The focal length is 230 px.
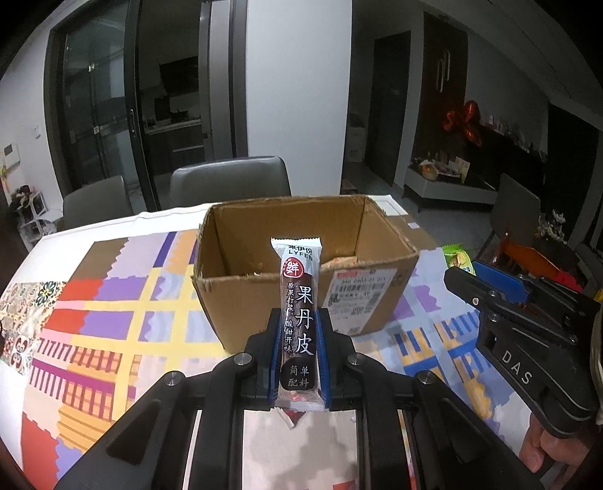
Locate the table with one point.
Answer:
(94, 320)

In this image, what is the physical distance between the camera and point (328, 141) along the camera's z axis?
4.258ft

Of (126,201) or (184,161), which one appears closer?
(126,201)

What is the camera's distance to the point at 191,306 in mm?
353

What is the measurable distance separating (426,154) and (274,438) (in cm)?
278.5

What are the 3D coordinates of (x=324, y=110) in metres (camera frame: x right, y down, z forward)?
(0.152, -0.856, 1.166)

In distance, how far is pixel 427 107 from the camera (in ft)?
5.890

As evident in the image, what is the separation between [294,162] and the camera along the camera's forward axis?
1.353 m

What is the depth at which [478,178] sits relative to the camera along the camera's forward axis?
7.248 ft

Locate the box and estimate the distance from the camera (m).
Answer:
(251, 305), 0.223 m

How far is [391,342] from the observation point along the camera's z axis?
1.021 ft

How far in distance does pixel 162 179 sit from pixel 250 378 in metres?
3.520

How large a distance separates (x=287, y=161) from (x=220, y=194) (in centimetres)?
80.7

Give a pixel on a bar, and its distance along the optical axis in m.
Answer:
(299, 320), 0.108 m

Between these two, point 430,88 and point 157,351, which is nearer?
point 157,351

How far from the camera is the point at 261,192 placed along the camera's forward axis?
0.682m

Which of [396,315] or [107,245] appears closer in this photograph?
[396,315]

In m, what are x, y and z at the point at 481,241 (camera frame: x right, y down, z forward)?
(1.883, -0.150, 1.851)

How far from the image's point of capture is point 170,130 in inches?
100.98

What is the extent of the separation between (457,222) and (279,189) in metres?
2.318
